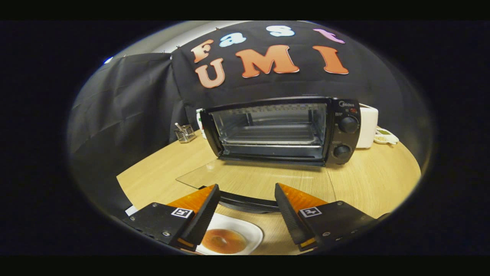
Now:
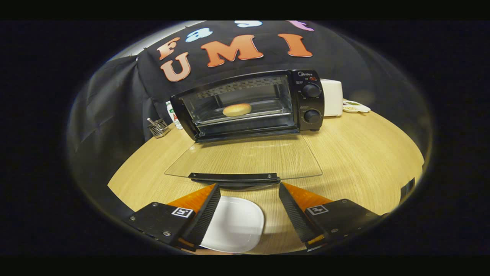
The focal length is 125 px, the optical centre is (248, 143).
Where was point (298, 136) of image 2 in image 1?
[322, 168]
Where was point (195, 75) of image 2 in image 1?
[229, 84]
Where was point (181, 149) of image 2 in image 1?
[203, 160]
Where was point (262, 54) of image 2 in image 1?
[297, 68]
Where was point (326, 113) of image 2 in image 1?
[356, 146]
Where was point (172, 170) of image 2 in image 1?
[189, 180]
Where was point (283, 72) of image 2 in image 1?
[323, 99]
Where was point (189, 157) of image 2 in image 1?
[209, 172]
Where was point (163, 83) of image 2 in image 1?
[196, 88]
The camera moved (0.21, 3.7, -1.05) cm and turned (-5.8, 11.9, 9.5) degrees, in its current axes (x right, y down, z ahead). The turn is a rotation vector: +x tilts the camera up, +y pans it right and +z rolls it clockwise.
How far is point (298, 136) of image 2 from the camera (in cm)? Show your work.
In image 1: (322, 168)
Lens distortion: too large to triangulate
Estimated depth ≈ 28.2 cm
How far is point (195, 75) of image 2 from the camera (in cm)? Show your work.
In image 1: (229, 84)
Lens distortion: too large to triangulate
Estimated depth ≈ 73.0 cm
